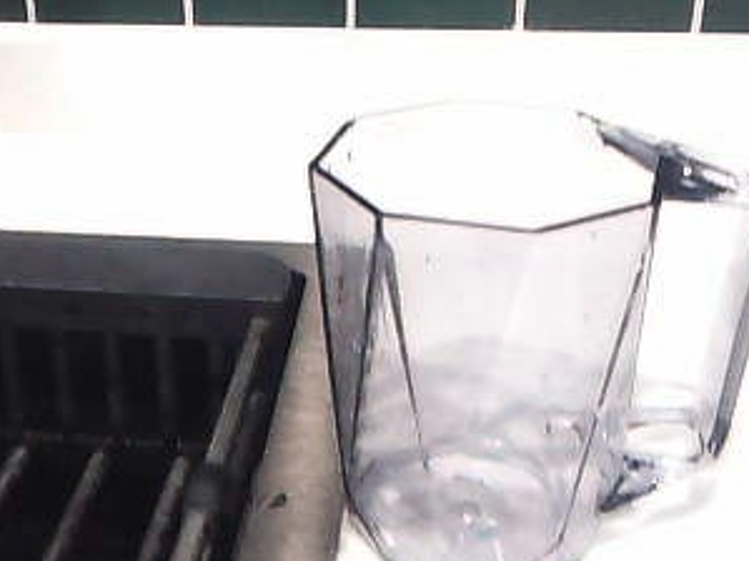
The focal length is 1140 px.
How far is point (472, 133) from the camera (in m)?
0.283
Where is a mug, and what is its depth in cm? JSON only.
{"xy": [544, 276], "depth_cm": 22.9}
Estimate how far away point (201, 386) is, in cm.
42.0
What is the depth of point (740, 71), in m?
0.504
